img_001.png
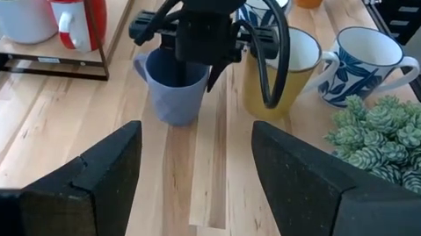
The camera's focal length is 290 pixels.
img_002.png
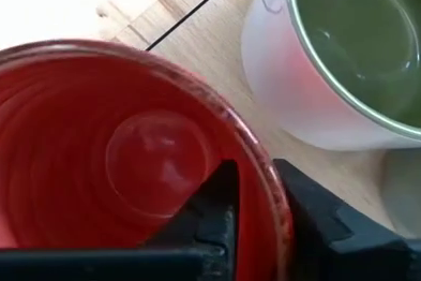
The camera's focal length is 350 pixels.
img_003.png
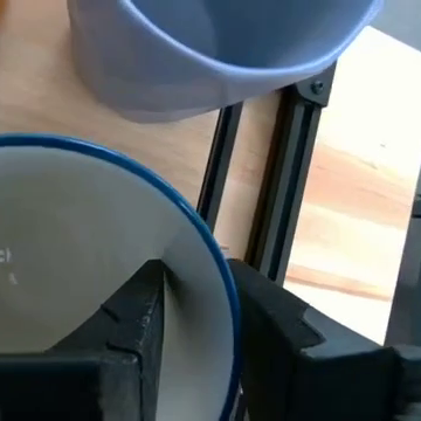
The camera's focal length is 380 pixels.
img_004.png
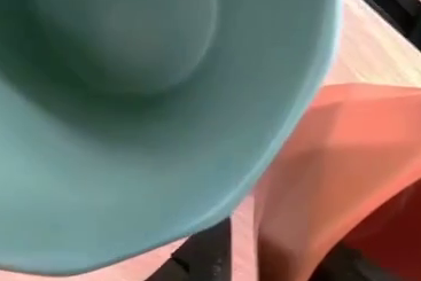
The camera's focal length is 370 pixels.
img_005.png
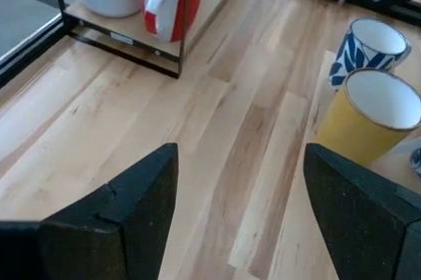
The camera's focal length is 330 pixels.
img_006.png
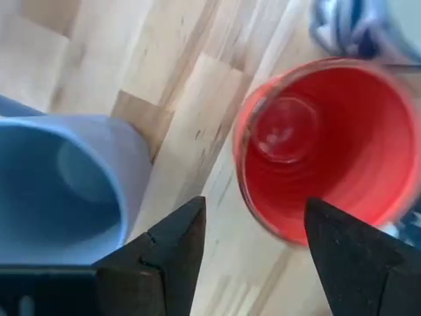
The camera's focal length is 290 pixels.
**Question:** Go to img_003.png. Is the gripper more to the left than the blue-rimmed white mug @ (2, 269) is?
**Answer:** No.

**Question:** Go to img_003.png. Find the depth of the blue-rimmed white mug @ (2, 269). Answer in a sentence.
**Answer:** The blue-rimmed white mug @ (2, 269) is at a depth of 13.2 cm.

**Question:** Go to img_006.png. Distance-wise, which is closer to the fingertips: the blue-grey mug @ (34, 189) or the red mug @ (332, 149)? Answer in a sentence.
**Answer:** Given the blue-grey mug @ (34, 189) and the red mug @ (332, 149), the closer one to the gripper is the red mug.

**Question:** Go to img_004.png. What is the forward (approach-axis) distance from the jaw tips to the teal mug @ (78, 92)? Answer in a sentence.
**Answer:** Only counting the approach direction, the teal mug @ (78, 92) is forward of the fingertip plane by 3.1 cm.

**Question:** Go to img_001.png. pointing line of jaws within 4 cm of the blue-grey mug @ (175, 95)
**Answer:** No.

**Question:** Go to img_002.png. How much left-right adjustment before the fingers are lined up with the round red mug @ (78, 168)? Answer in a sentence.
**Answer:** With respect to the gripper tips, the lateral displacement of the round red mug @ (78, 168) is 6.6 cm left.

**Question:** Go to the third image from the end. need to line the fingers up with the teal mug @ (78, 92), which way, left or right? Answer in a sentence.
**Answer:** To grasp the teal mug @ (78, 92), the jaws have to slide left.

